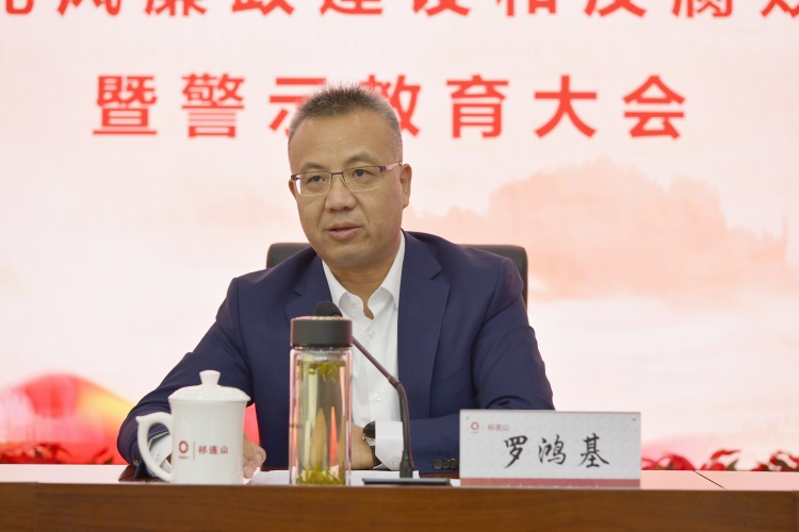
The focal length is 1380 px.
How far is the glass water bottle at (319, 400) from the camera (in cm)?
153.1
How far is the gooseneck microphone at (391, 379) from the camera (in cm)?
166.1
